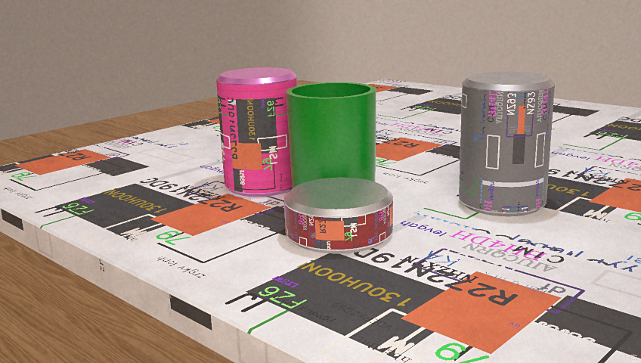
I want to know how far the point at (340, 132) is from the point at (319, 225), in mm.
~103 mm
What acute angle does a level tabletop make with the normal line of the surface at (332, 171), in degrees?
~1 deg
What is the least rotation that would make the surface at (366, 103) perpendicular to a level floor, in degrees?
~1 deg
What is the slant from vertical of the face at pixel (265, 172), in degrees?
~0 deg
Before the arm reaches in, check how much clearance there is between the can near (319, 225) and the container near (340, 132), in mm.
~8 mm
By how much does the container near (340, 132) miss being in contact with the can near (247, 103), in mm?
~4 mm
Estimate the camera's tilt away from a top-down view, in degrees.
~72 deg
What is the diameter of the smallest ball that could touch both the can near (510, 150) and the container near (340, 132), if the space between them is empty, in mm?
~73 mm
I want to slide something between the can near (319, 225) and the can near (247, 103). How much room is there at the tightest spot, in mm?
~69 mm
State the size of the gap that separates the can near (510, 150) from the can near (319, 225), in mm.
~76 mm
